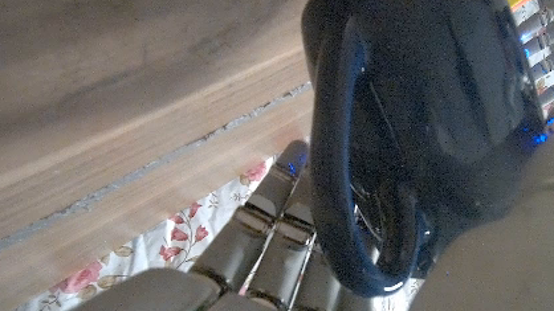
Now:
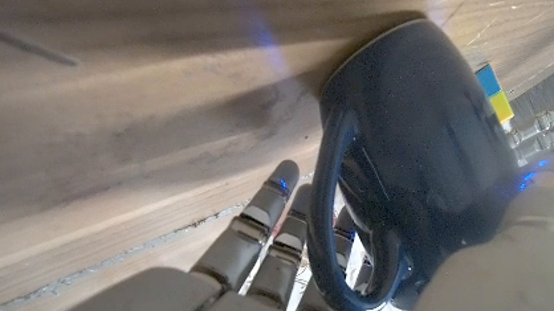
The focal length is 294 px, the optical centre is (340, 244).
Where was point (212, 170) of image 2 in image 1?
[215, 64]
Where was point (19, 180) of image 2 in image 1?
[31, 63]
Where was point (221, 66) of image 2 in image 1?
out of view
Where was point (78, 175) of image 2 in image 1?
[85, 60]
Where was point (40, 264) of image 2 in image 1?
[68, 173]
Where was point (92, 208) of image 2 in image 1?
[104, 106]
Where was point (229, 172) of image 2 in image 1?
[232, 68]
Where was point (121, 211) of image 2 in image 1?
[132, 113]
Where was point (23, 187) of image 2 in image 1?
[36, 72]
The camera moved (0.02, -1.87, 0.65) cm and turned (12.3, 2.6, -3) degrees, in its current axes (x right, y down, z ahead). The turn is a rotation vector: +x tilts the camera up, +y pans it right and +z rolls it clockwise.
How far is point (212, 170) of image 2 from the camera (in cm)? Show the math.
In image 1: (215, 64)
Lens distortion: small, but non-square pixels can throw off triangulation
Depth by eye: about 15.8 cm
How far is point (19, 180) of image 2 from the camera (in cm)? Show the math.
In image 1: (31, 63)
Lens distortion: small, but non-square pixels can throw off triangulation
Depth by eye: about 8.9 cm
